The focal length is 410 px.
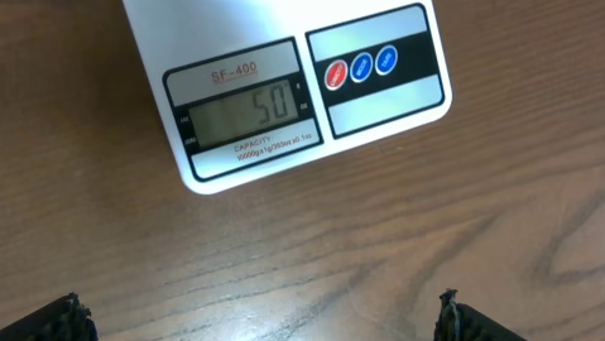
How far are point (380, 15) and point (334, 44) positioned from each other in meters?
0.030

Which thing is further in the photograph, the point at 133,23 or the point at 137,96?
the point at 137,96

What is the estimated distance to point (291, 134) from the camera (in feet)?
0.683

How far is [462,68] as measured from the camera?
0.252 m

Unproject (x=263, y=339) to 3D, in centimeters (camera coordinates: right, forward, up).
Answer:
(-2.1, 21.4, -9.0)

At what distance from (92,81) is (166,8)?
0.176ft

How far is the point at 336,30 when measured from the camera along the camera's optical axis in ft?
0.692

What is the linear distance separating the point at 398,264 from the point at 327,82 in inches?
4.28

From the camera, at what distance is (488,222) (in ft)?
0.824

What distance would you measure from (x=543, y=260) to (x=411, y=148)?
0.110 metres

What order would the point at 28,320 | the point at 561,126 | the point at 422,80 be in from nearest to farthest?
the point at 28,320 → the point at 422,80 → the point at 561,126

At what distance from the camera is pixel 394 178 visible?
0.237 meters

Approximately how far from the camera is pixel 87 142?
0.197 metres

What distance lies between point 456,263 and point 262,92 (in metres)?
0.149

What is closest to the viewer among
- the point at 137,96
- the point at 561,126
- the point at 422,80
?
the point at 137,96

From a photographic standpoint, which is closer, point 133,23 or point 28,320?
point 28,320

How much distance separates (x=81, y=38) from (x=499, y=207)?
25.1 centimetres

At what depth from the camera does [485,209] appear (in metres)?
0.251

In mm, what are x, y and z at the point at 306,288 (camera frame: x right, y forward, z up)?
(2, 221, -64)

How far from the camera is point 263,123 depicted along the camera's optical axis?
0.668ft

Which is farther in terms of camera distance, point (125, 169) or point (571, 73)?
point (571, 73)

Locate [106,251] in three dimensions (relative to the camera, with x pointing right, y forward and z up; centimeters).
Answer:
(-9.8, 19.6, -4.1)

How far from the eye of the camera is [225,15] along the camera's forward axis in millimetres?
194
